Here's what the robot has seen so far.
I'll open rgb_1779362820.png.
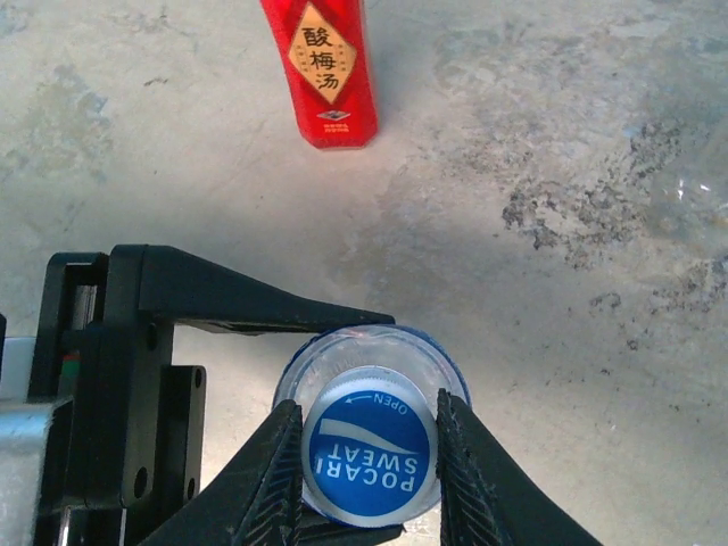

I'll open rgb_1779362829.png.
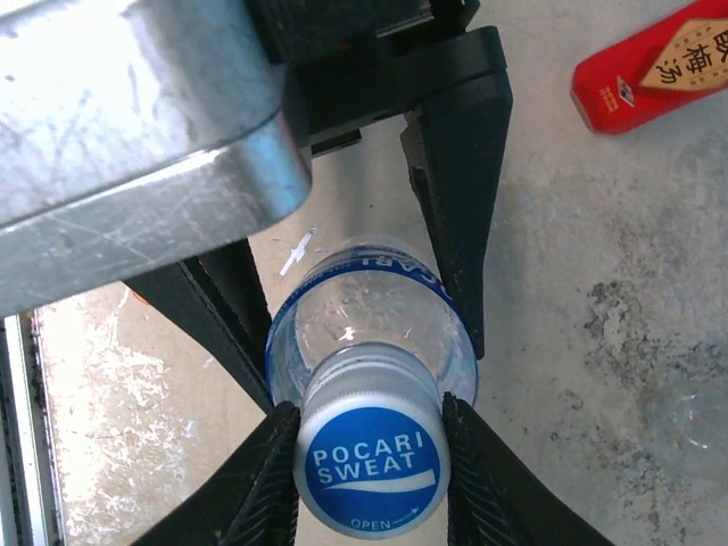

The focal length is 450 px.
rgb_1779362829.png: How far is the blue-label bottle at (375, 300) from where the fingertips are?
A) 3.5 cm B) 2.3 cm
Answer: A
